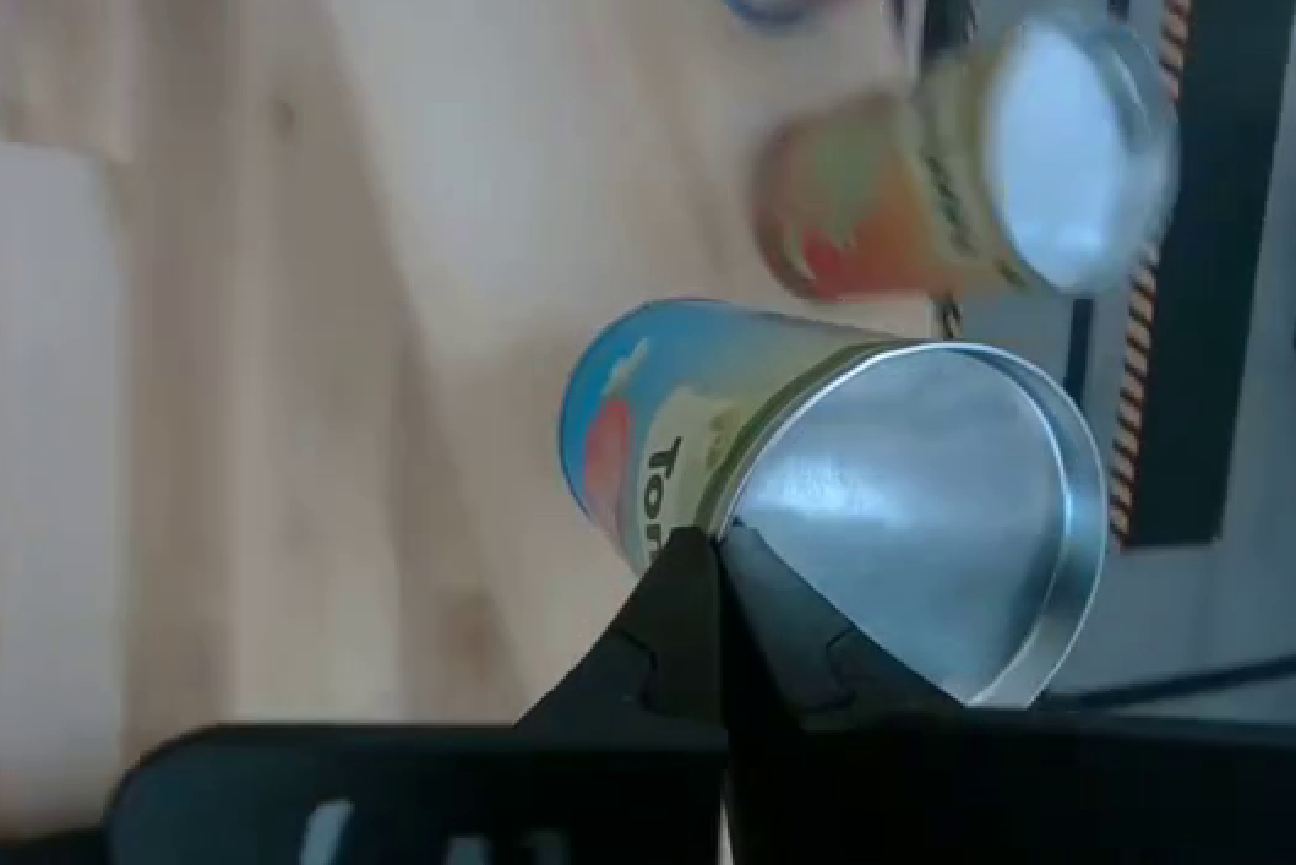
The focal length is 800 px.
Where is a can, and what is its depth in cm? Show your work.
Pixel: (983, 182)
Opposite edges: (960, 52), (967, 290)
Apparent span = √((967 - 960)² + (290 - 52)²) = 238 px
True span ≈ 6.3 cm
Depth = focal length · true span / apparent span = 800 · 6.3 / 238 = 21.2 cm
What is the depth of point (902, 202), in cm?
21.8
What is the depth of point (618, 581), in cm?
25.9
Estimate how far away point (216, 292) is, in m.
0.330
